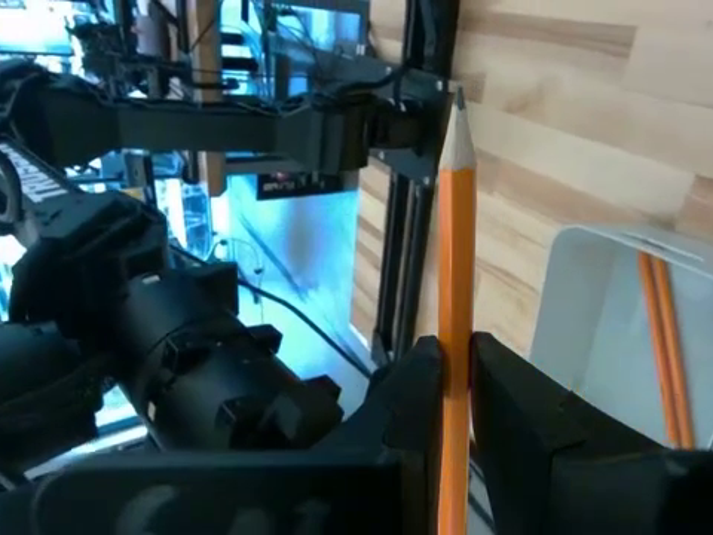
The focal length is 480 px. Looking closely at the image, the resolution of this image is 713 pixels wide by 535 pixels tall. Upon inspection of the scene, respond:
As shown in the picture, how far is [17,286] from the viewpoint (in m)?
0.222

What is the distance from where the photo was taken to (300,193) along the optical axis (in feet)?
8.848

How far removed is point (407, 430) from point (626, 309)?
385 mm

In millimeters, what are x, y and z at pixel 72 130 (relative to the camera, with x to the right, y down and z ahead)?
(-239, -116, 434)

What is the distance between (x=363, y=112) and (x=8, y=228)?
12.29 inches

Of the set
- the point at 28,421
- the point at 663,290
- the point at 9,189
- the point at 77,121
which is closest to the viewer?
the point at 28,421

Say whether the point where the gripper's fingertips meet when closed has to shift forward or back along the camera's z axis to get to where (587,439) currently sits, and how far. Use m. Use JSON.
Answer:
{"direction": "back", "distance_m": 0.050}

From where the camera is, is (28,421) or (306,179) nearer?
(28,421)

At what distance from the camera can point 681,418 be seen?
1.127 ft

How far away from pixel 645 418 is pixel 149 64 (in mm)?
1992

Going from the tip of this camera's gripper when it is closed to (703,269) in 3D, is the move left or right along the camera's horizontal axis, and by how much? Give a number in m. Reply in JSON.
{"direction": "right", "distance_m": 0.177}

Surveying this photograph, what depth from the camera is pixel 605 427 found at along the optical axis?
0.060 m

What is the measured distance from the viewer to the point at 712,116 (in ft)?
0.981

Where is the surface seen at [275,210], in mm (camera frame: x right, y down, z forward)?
(-594, -428, 3702)

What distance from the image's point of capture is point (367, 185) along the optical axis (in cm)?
71.6

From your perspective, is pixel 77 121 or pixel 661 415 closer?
pixel 661 415

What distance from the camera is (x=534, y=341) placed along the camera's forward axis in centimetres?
37.0

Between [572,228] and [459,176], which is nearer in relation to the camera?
[459,176]

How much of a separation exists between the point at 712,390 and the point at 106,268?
1.310 feet

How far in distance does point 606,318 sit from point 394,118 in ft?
0.992

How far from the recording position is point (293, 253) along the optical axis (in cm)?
351.4

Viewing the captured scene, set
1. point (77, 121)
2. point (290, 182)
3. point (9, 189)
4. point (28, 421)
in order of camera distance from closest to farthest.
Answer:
1. point (28, 421)
2. point (9, 189)
3. point (77, 121)
4. point (290, 182)

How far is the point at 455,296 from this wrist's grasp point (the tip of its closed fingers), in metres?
0.017

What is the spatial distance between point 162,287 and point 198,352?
0.169ft

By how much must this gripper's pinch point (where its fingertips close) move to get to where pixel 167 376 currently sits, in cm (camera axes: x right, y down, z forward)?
(-9.7, 2.4, 9.3)

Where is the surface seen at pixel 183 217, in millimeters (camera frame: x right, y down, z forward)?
(-1591, -462, 4670)

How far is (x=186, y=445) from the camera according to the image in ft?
0.615
